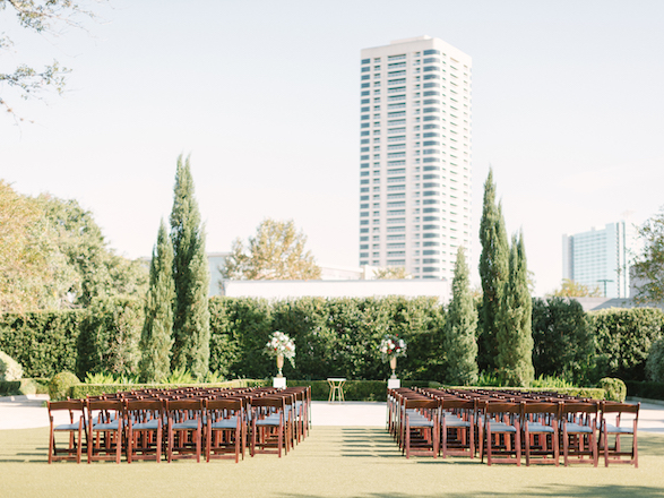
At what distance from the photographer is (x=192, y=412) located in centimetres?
1028

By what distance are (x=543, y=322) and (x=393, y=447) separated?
424 inches

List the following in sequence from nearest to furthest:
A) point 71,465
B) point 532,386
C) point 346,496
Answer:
1. point 346,496
2. point 71,465
3. point 532,386

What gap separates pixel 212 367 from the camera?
20.0m

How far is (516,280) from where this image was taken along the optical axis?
58.4 ft

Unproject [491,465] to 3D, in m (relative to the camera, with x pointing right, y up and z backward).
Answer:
(1.91, -2.59, -8.18)

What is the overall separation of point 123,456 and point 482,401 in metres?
4.55

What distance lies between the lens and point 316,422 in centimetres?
1347

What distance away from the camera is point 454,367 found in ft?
59.0

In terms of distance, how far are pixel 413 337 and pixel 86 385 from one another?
877 centimetres

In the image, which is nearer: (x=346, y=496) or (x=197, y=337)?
(x=346, y=496)

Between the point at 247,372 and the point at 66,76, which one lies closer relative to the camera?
the point at 66,76

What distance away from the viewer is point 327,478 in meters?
7.17

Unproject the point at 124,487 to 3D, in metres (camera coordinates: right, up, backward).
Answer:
(-2.00, -2.30, -6.66)

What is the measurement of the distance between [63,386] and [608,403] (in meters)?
12.7

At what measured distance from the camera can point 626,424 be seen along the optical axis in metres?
13.5

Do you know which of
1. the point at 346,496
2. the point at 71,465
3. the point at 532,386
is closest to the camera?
the point at 346,496

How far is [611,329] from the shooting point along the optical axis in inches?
827

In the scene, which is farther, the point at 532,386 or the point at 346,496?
the point at 532,386

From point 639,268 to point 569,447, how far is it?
10.1 meters

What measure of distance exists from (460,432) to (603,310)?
13.4 meters

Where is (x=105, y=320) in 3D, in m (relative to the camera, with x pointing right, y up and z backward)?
(-6.44, -2.05, -19.61)

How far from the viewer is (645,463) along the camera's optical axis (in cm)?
846
